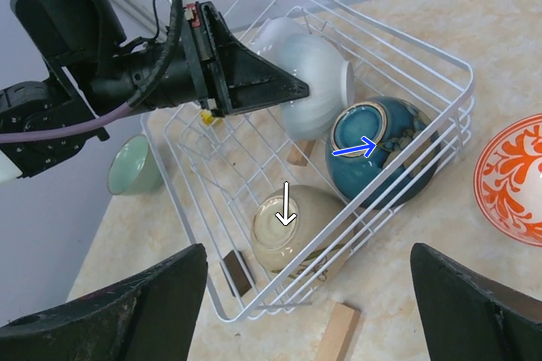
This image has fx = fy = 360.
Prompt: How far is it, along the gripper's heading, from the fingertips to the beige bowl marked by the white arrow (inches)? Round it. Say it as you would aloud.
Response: five inches

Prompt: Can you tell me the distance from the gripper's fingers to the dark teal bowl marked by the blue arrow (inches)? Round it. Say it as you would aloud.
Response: eight inches

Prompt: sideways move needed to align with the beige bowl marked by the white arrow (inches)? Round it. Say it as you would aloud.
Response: left: one inch

